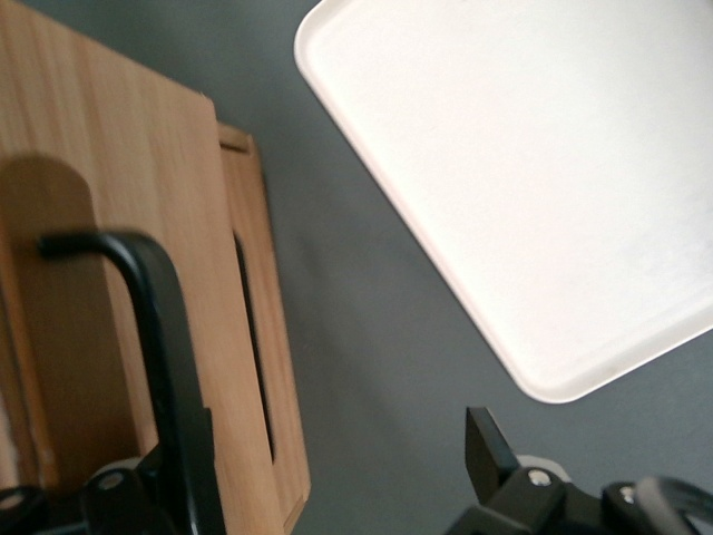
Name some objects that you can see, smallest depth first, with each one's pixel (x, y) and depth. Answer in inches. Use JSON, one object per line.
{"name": "wooden box", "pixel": [91, 137], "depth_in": 5.8}
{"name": "white tray", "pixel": [553, 159], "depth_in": 13.3}

